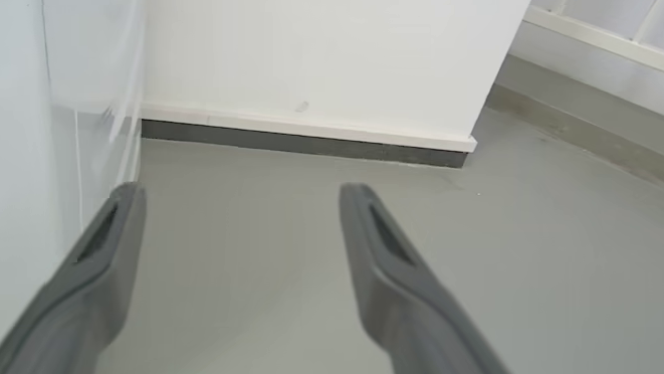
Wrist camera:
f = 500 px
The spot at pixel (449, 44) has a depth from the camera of 38.2 inches.
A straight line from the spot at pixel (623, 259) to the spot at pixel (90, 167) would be 37.9 inches long.
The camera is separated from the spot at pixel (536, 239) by 39.3 inches.
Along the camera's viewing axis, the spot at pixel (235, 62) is 35.9 inches out.
